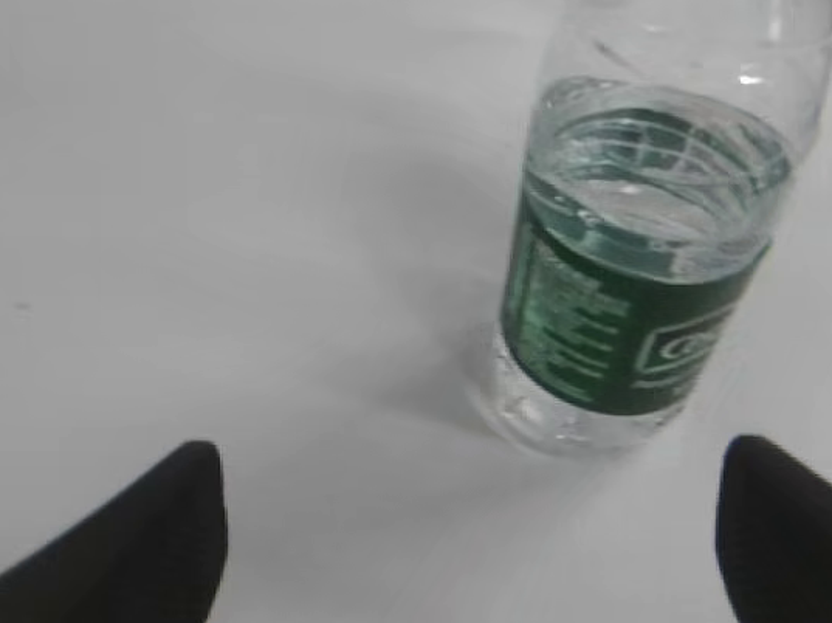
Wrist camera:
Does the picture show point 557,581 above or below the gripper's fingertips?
below
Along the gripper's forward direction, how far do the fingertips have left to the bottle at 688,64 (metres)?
~0.290 metres
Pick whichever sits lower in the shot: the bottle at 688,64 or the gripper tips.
the gripper tips
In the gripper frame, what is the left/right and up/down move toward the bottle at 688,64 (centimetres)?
right: 11.0 centimetres / up: 3.5 centimetres
